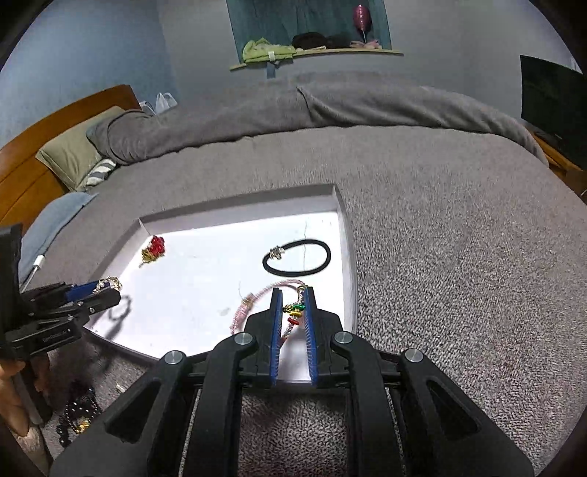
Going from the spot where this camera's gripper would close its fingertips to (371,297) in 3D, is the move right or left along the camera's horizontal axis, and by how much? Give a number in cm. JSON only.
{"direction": "right", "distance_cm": 5.8}

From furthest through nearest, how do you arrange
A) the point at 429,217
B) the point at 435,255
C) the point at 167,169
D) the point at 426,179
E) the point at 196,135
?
the point at 196,135, the point at 167,169, the point at 426,179, the point at 429,217, the point at 435,255

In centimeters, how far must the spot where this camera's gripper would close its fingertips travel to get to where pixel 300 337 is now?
3.2

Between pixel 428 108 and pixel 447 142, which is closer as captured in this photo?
pixel 447 142

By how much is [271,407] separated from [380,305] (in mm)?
103

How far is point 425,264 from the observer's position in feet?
0.548

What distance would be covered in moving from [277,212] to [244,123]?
1.535 ft

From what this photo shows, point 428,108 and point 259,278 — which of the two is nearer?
point 259,278

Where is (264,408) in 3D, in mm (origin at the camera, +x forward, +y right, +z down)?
(110, -16, 103)

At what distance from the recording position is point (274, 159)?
1.362 ft

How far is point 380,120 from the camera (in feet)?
1.591

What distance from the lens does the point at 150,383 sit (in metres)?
0.048

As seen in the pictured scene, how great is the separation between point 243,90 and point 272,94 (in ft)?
1.625

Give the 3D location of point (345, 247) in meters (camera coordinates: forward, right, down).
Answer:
(0.184, 0.045, 0.005)

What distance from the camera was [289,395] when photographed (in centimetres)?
11.4

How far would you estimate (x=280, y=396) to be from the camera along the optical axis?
0.375ft

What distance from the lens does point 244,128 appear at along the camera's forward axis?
0.589m

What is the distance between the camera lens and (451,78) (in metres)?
1.312

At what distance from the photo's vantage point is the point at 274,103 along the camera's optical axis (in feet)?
1.847

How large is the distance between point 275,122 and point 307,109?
97 mm

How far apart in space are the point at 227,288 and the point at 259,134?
1.711ft

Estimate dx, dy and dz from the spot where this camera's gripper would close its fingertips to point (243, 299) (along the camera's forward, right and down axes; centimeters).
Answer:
(5.1, -4.1, 1.3)

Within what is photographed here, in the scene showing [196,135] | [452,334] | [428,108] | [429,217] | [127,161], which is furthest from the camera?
[127,161]

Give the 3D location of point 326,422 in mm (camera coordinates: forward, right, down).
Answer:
(96, 20, 103)

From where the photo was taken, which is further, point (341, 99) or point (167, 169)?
point (167, 169)

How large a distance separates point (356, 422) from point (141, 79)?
7.540ft

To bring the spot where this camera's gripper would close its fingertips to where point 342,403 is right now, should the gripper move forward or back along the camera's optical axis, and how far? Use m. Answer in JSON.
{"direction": "back", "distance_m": 0.025}
